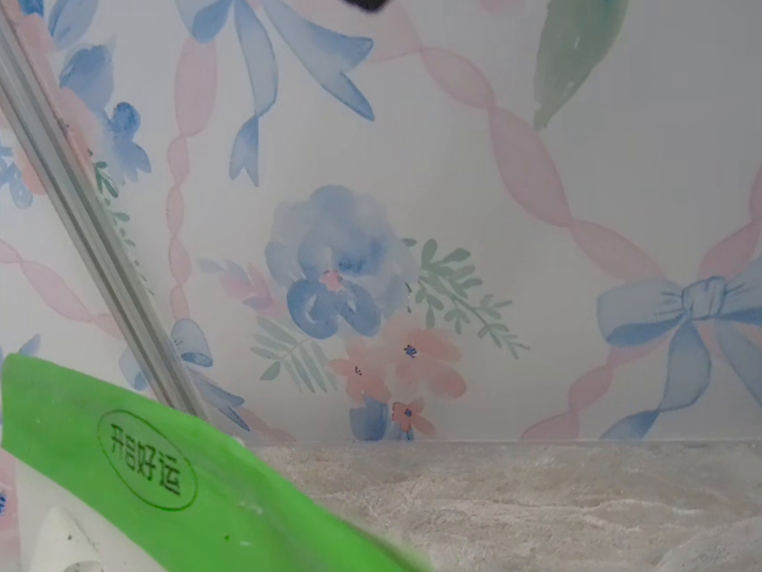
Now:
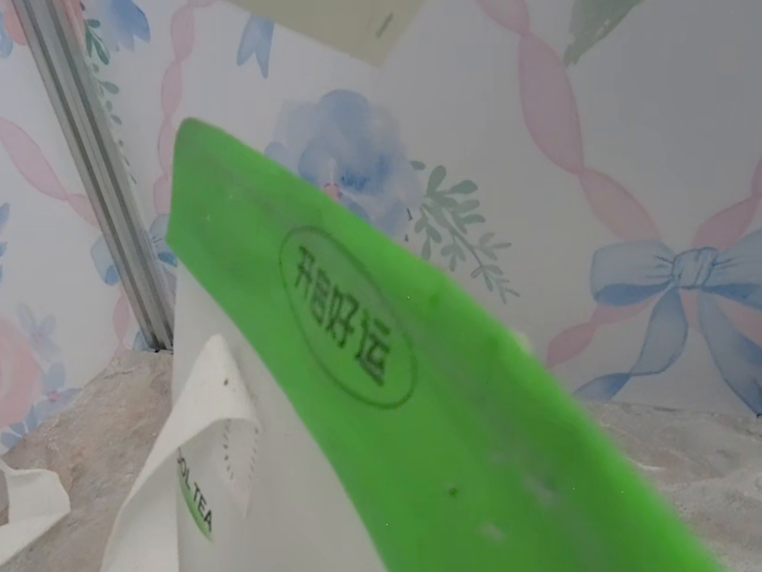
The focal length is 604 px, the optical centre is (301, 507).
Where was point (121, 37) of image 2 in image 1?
[126, 172]
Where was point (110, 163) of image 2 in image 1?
[129, 281]
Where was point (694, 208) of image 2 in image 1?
[692, 241]
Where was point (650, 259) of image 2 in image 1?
[656, 296]
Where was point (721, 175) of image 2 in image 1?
[714, 206]
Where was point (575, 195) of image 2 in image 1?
[568, 247]
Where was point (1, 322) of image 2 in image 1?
hidden
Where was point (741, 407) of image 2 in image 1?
out of view
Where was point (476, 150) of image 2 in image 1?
[463, 220]
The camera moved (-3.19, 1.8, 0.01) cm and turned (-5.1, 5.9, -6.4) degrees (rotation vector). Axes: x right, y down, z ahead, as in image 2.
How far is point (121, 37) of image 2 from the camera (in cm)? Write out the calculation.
Same point in image 1: (126, 172)
Lens distortion: small, but non-square pixels can throw off triangulation
Depth by eye ≈ 56.1 cm
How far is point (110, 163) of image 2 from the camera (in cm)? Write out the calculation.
Same point in image 1: (129, 281)
Lens distortion: small, but non-square pixels can throw off triangulation
Depth by eye ≈ 64.8 cm
